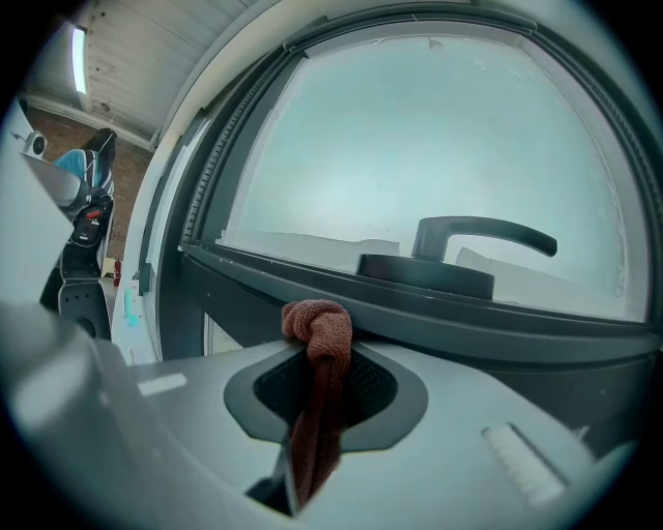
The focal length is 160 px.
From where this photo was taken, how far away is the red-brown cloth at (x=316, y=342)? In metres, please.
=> Depth: 0.081 metres.
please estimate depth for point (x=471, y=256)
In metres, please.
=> Around 0.124 metres.
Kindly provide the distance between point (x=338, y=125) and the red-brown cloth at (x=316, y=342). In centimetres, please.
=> About 30.7 centimetres apart.
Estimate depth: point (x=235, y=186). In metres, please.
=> About 0.310 metres from the camera.
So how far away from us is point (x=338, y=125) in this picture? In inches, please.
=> Depth: 8.6 inches.
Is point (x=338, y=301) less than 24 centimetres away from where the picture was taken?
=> Yes
